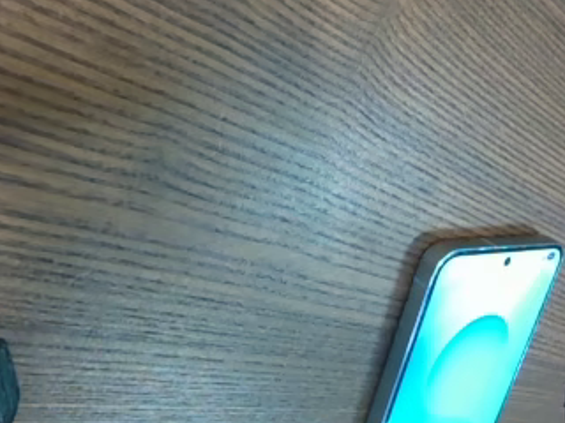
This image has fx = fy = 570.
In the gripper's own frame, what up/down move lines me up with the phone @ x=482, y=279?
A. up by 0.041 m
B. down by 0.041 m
B. down by 0.041 m
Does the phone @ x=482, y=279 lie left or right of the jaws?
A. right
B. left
A. right
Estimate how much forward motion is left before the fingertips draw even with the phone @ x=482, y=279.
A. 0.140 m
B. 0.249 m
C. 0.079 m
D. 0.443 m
C. 0.079 m
